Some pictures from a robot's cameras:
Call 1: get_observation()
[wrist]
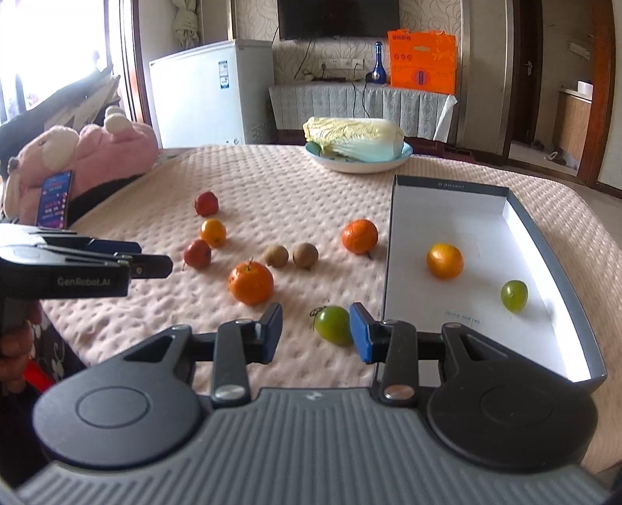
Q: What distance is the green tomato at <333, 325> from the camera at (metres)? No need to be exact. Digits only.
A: 0.2
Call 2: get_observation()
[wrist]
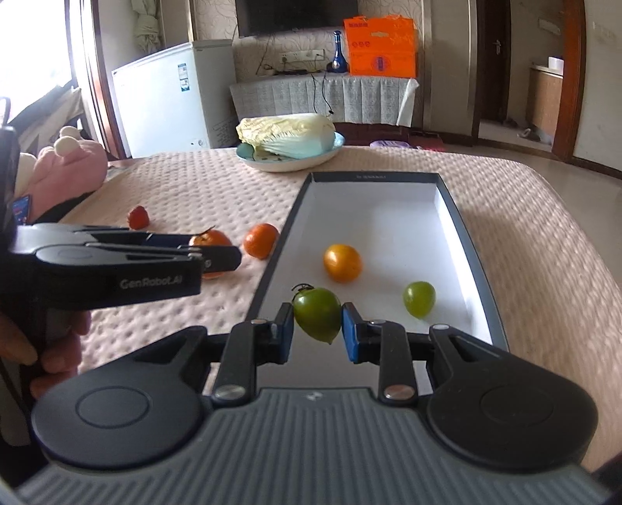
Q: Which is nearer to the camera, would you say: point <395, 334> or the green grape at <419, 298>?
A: point <395, 334>
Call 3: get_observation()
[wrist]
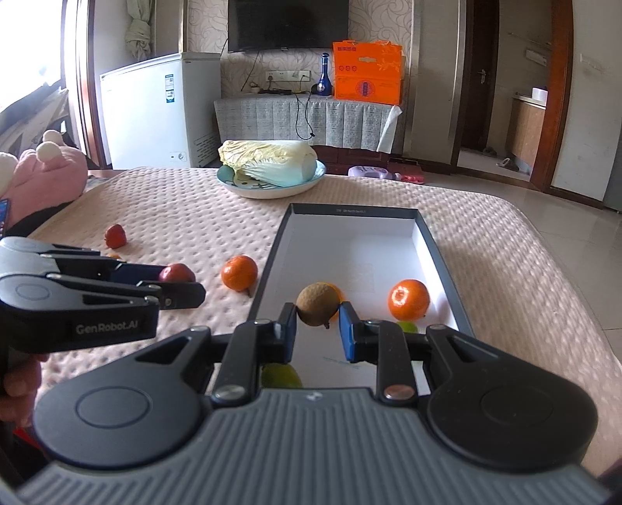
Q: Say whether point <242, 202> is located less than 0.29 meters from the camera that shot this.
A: Nope
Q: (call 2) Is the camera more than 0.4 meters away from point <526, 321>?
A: Nope
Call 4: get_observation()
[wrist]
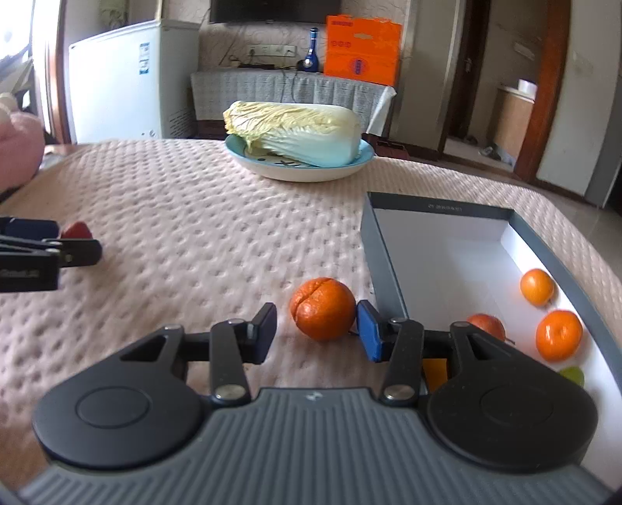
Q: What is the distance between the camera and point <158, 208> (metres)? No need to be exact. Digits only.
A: 0.3
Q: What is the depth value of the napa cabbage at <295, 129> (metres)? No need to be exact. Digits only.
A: 0.3
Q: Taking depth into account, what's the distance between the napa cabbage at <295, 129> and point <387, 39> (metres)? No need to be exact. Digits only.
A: 1.4
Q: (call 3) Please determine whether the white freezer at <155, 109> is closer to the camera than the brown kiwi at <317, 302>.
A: Nope
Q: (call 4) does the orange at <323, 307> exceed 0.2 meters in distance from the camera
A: Nope
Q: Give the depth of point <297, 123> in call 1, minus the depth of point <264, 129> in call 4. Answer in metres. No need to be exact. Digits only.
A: 1.5
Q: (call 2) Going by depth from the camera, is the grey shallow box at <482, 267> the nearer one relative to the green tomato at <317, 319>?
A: Nope
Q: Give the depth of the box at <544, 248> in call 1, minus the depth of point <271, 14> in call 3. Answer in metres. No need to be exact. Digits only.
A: -1.4
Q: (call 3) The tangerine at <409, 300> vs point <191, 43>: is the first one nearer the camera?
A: Yep
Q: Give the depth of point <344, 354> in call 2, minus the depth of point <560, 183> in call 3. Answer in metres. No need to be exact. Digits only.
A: -1.7
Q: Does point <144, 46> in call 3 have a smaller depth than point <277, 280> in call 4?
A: Nope
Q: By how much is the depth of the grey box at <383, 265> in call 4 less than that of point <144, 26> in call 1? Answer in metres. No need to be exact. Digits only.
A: 1.4
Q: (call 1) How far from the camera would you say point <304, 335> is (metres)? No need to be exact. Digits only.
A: 0.2
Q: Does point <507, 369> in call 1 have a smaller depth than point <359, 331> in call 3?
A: Yep
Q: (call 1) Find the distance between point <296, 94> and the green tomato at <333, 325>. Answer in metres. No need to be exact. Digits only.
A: 1.9
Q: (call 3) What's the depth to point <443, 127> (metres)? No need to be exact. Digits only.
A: 1.9
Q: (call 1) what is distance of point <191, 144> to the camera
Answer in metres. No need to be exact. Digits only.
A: 2.0
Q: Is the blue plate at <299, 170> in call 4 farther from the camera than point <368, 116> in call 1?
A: Nope
